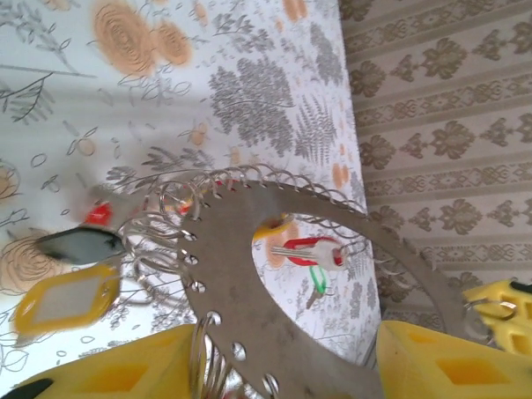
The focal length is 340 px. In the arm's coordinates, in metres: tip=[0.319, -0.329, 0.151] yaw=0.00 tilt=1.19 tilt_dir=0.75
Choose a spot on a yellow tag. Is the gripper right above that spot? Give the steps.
Yellow tag: at (66, 299)
Spot straight below the gripper: (67, 323)
Error right in the image: about 0.000 m
Error up in the image: about 0.010 m
Image right, in the arm's axes = (cos(yaw), sin(yaw)) = (cos(0.00), sin(0.00)) = (1.000, 0.000)
Image up, in the arm's axes = (-sin(yaw), cos(yaw)) = (0.000, 1.000)
Move = error right * image right + error up * image up = 0.000 * (1.000, 0.000) + 0.010 * (0.000, 1.000) = (0.000, 0.010) m
New position = tip + move = (0.319, -0.329) + (0.000, 0.010) = (0.319, -0.319) m
Distance to move = sqrt(0.000^2 + 0.010^2) = 0.010 m
Lined up (within 0.02 m)? 0.010 < 0.02, so yes
